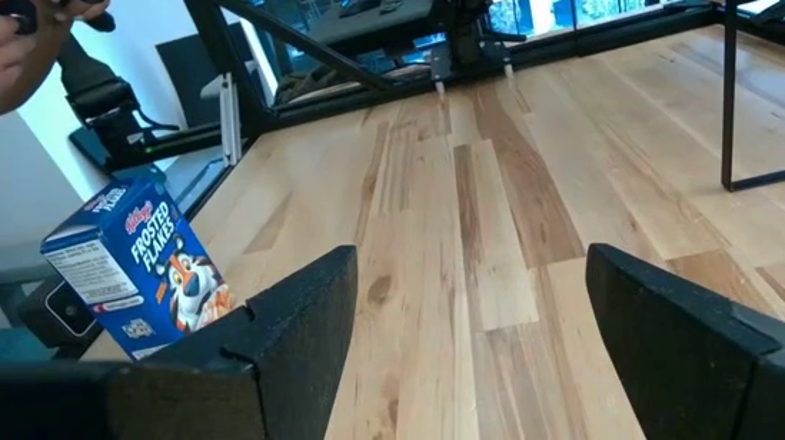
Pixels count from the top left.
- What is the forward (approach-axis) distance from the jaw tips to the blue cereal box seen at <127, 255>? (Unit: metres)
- 0.153 m
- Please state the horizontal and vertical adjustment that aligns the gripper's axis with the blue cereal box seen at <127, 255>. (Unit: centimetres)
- Left by 19.9 cm, down by 8.5 cm
